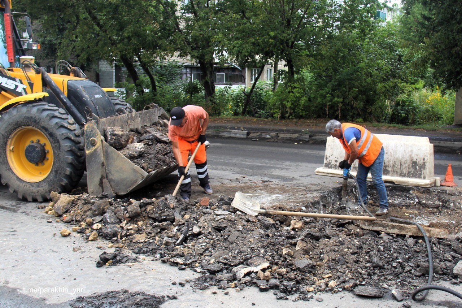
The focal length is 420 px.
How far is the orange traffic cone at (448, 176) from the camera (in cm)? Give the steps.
Opposite edges: (449, 163), (449, 186)
True size ≈ 38.7 cm
Size in the image = 186 - 163 = 23 px
Distance from the camera = focal length · true size / size in the image = 420 · 38.7 / 23 = 706.7 cm
